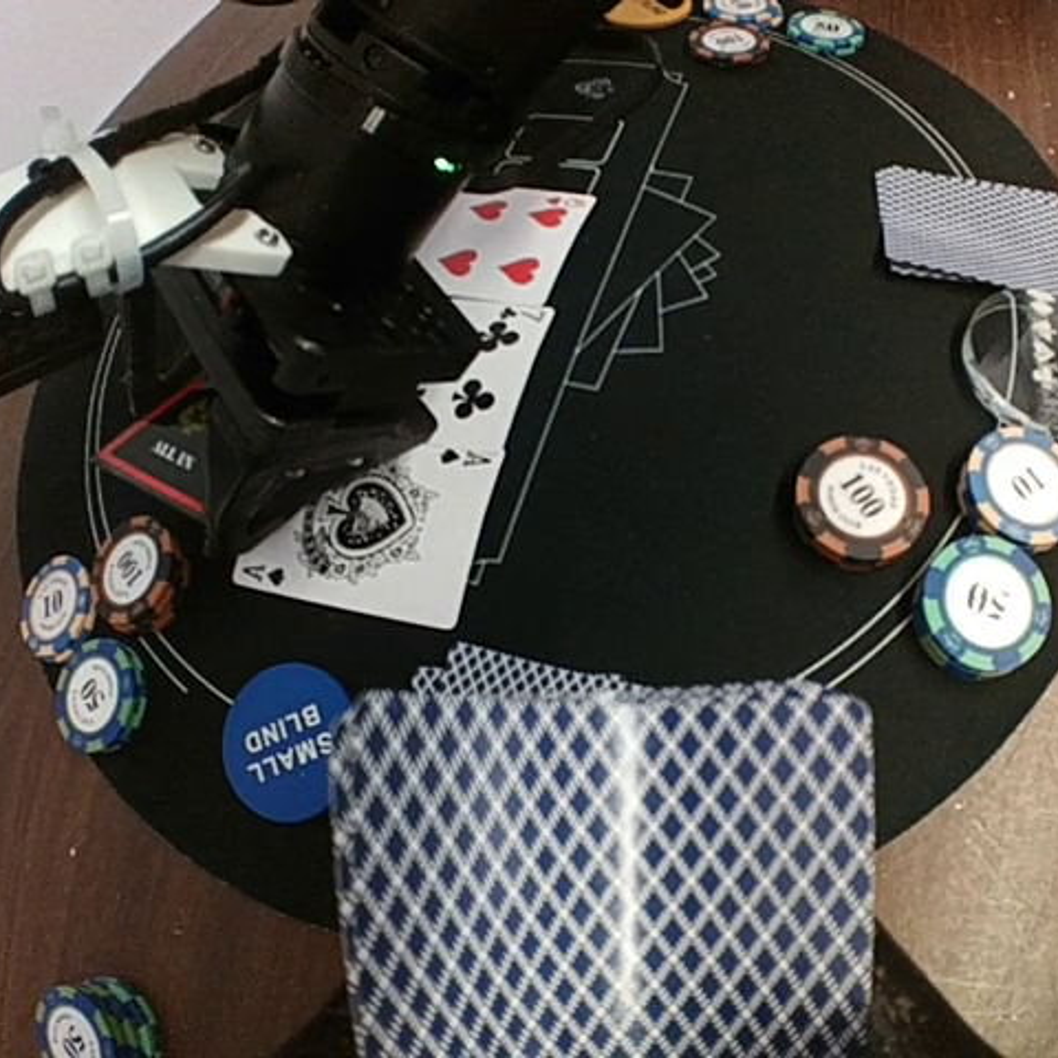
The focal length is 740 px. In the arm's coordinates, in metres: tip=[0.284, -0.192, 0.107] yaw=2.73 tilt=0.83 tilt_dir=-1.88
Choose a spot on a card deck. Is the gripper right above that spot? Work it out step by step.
Card deck: pixel (600, 871)
Going straight down, the gripper lands at: (637, 935)
Gap right in the picture ≈ 0.001 m
Gap up in the picture ≈ 0.010 m
Picture right, in the arm's axes = (cos(yaw), sin(yaw)) = (cos(2.73), sin(2.73)) = (-0.916, 0.400)
Picture up, in the arm's axes = (-sin(yaw), cos(yaw)) = (-0.400, -0.916)
Move = gap right × picture right + gap up × picture up = 0.001 × (-0.916, 0.400) + 0.010 × (-0.400, -0.916) = (-0.005, -0.009) m
Target = tip + move = (0.284, -0.192) + (-0.005, -0.009) = (0.279, -0.201) m
Length of the move = √((-0.005)² + (-0.009)²) = 0.010 m
Lined up (within 0.02 m)? 0.010 < 0.02, so yes
